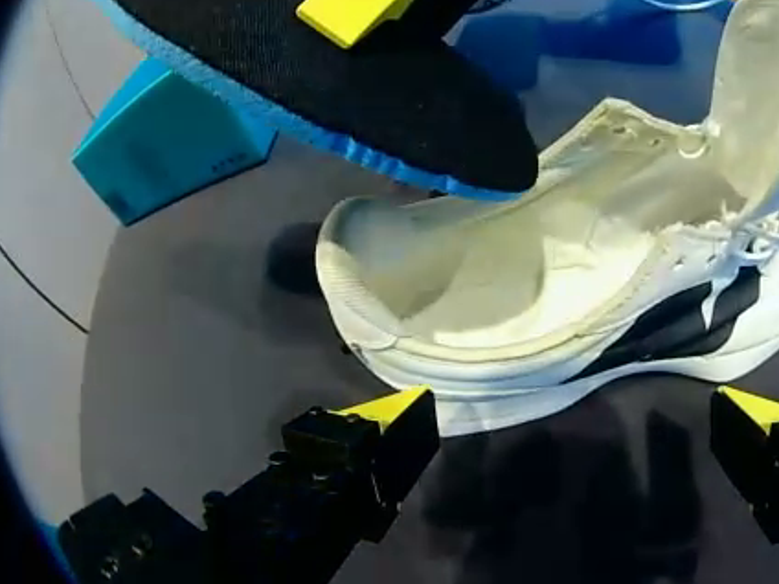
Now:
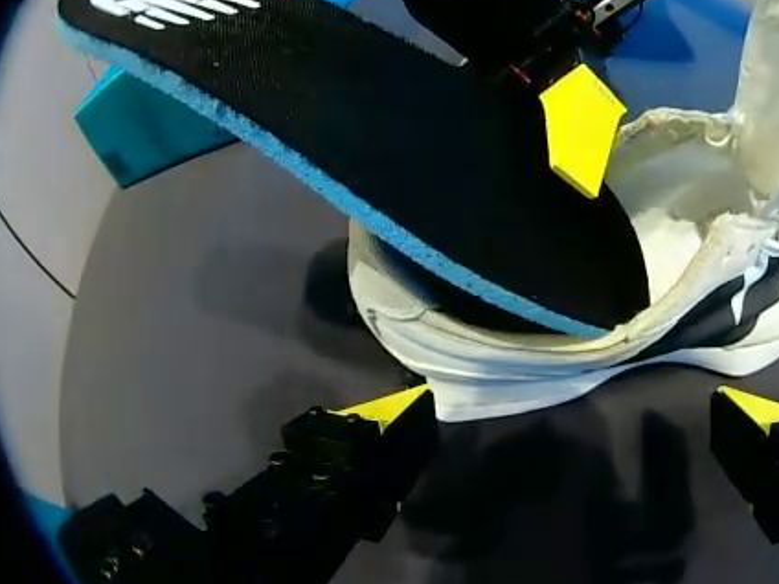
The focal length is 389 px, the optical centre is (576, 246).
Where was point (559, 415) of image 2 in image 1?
[555, 423]
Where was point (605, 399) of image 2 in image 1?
[599, 409]
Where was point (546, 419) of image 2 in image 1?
[542, 428]
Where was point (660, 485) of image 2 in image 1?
[655, 487]
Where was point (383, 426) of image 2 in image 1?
on the gripper
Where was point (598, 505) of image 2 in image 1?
[597, 508]
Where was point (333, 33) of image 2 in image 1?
moved
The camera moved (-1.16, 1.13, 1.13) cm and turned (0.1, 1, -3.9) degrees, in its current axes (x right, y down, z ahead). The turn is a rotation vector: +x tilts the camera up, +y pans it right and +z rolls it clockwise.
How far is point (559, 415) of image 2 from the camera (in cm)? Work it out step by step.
In image 1: (555, 423)
Lens distortion: too large to triangulate
Depth ≈ 17.6 cm
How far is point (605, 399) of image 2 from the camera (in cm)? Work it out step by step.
In image 1: (599, 409)
Lens distortion: too large to triangulate
Depth ≈ 18.3 cm
